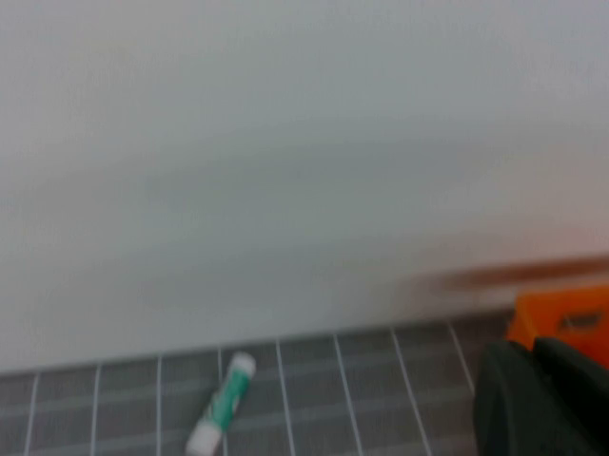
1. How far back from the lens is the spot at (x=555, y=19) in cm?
Roughly 29.7 cm.
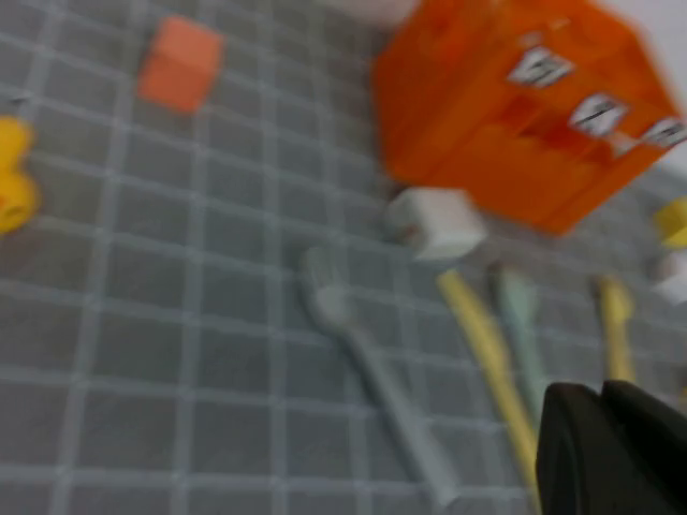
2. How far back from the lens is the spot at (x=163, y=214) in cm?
Roughly 35.9 cm.
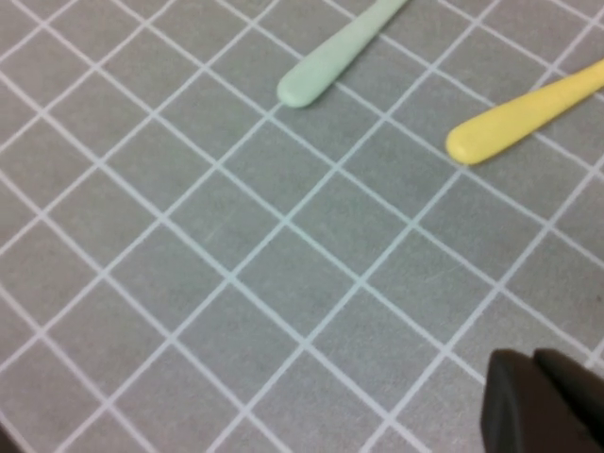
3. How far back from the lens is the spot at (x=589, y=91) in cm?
Roughly 28.4 cm.
